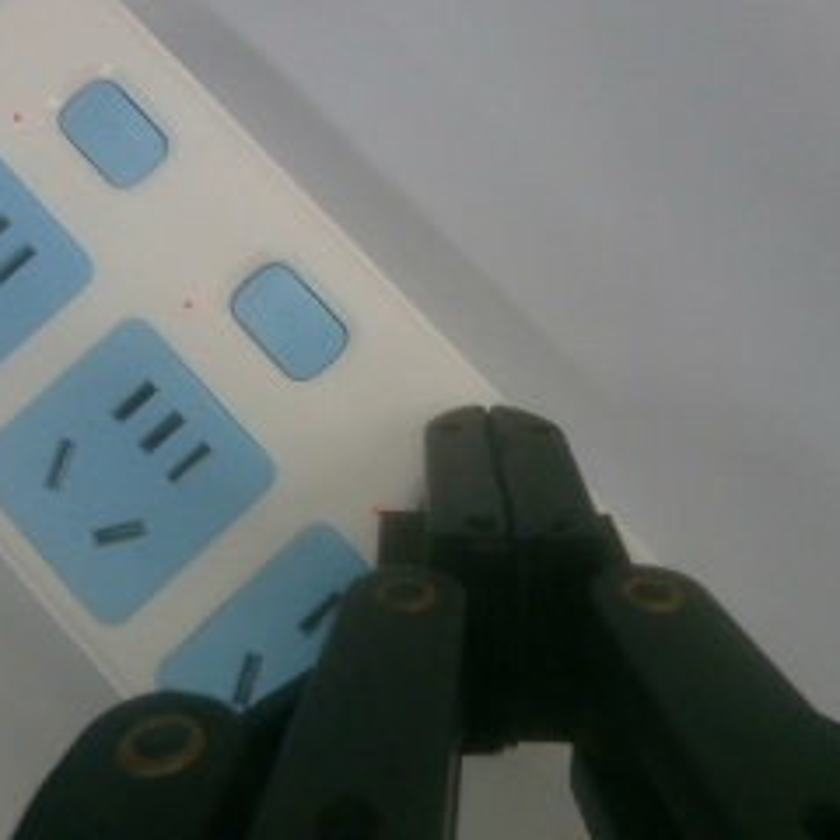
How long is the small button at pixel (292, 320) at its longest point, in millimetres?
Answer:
18 mm.
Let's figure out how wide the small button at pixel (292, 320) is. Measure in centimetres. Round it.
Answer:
It measures about 1 cm.
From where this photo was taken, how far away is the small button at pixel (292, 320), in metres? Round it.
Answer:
The small button at pixel (292, 320) sits about 0.11 m away.
